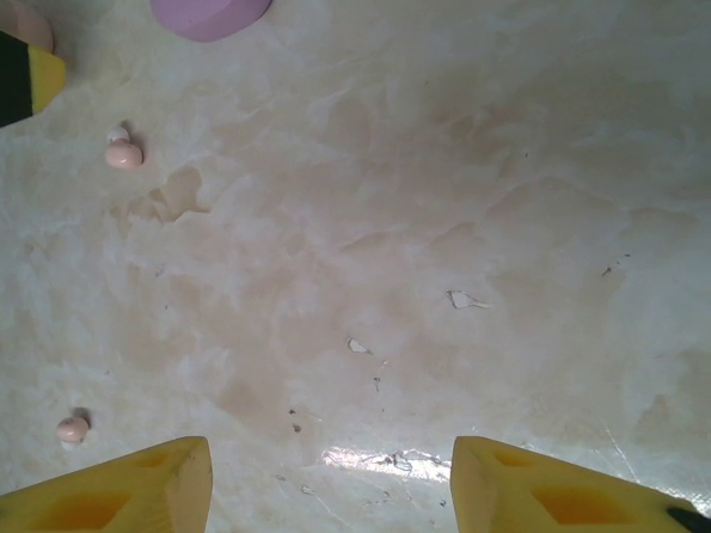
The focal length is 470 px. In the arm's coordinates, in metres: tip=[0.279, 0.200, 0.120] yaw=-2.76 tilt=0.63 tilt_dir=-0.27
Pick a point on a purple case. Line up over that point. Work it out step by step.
Purple case: pixel (209, 8)
Spot straight below the gripper: (466, 349)
Offset right in the image ≈ -0.108 m
Offset up in the image ≈ 0.145 m
Image right, in the arm's axes = (cos(yaw), sin(yaw)) = (cos(-2.76), sin(-2.76)) = (-0.928, -0.372)
Image up, in the arm's axes = (-sin(yaw), cos(yaw)) = (0.372, -0.928)
Move = offset right × image right + offset up × image up = -0.108 × (-0.928, -0.372) + 0.145 × (0.372, -0.928) = (0.154, -0.094) m
Target = tip + move = (0.279, 0.200) + (0.154, -0.094) = (0.433, 0.106) m
Length of the move = √(0.154² + (-0.094)²) = 0.180 m
Lined up before moving (within 0.02 m)? 0.180 ≥ 0.02, so no
